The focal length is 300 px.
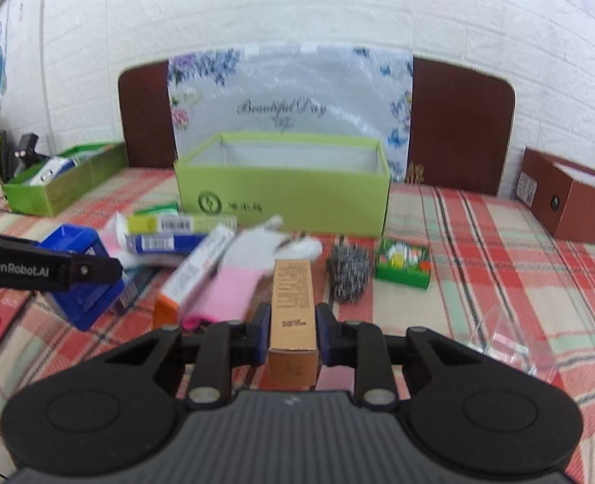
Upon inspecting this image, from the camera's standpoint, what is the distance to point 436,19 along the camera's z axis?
37.5 centimetres

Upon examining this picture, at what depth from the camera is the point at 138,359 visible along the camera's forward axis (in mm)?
74

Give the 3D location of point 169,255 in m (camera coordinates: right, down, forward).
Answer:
(-0.135, 0.014, 0.294)

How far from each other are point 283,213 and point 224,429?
1.087 ft

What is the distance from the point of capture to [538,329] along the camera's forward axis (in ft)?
0.758

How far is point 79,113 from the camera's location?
609 millimetres

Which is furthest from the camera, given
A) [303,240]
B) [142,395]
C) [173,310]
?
[303,240]

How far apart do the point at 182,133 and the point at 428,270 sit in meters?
0.536

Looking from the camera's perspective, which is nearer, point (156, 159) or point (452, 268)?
point (452, 268)

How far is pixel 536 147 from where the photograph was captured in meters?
0.443

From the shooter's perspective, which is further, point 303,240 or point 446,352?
point 303,240

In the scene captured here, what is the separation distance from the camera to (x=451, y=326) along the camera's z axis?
0.824ft

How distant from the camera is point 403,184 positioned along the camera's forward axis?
51.0cm

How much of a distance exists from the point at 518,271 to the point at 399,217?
191 millimetres

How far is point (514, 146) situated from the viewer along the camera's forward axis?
0.455 m

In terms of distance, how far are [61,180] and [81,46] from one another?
1.372 feet

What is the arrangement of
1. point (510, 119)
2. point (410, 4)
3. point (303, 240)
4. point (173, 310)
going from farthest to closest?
point (510, 119)
point (410, 4)
point (303, 240)
point (173, 310)

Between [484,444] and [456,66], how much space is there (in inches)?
21.94

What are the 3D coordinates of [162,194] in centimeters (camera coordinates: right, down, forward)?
(-24.2, -8.6, 49.4)

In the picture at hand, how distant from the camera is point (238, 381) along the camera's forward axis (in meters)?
0.208

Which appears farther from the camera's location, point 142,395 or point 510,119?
point 510,119

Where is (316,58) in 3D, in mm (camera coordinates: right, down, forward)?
(35, -318, 449)

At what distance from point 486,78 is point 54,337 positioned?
28.69 inches
